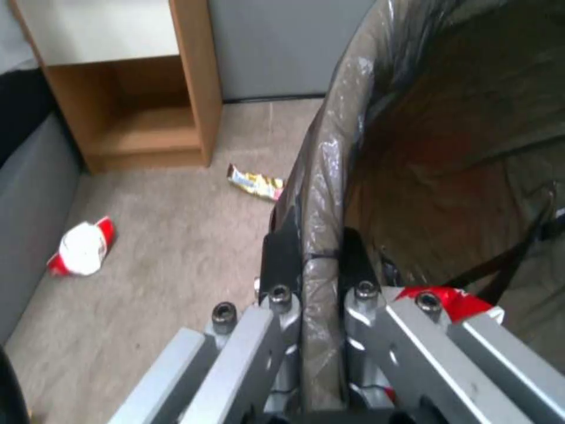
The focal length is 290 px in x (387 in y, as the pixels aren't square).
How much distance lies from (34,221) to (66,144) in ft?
0.69

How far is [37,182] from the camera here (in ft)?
2.31

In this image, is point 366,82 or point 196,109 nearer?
point 366,82

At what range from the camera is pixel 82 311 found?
641mm

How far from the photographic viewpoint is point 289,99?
1109mm

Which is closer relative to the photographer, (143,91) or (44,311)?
(44,311)

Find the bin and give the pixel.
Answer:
[412,147]

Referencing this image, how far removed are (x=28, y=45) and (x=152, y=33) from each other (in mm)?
297

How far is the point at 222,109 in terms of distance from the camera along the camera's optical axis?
1.09m

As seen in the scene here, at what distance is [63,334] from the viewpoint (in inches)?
24.18

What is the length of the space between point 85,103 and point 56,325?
0.50m

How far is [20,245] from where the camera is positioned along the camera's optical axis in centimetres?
64.7

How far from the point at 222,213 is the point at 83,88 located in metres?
0.52

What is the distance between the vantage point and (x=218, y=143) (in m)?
0.96

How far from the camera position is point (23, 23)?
64.6cm

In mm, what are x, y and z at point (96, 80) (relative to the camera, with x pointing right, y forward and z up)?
(-594, 920, 325)

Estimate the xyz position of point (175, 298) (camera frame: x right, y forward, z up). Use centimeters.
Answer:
(-23.9, 64.7, -13.9)

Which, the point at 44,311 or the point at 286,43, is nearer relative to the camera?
the point at 44,311
